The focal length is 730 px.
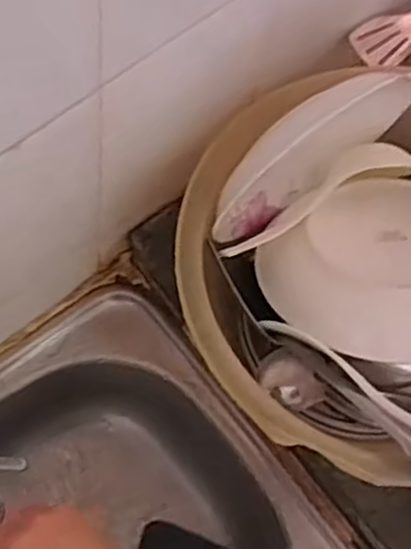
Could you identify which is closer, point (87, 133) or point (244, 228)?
point (87, 133)

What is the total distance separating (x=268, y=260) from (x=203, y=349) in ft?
0.35

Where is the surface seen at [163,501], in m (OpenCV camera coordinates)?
(-0.044, 0.241, 0.752)

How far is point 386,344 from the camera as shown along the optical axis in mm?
553

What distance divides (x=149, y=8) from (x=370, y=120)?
0.27 metres

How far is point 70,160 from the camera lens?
47.2 centimetres

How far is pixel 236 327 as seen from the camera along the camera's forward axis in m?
0.61

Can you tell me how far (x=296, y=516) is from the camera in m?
0.64

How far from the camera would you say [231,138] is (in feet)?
1.87

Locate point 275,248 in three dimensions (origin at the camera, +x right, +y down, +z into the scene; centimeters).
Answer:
(5.3, -1.8, 59.2)

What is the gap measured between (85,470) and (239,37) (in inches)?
18.15

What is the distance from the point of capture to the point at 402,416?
509mm

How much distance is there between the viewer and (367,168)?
24.65 inches

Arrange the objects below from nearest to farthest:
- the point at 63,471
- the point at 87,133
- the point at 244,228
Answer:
the point at 87,133 → the point at 244,228 → the point at 63,471

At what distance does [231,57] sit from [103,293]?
0.24 m

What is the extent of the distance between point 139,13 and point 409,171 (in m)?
0.29

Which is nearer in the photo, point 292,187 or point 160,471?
point 292,187

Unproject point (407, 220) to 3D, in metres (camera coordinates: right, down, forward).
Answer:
(0.151, -0.038, 0.591)

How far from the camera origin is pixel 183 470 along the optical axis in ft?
2.46

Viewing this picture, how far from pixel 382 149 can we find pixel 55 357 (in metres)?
0.33

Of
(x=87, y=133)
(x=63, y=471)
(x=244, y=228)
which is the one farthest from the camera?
(x=63, y=471)

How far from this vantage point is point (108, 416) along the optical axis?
763 mm
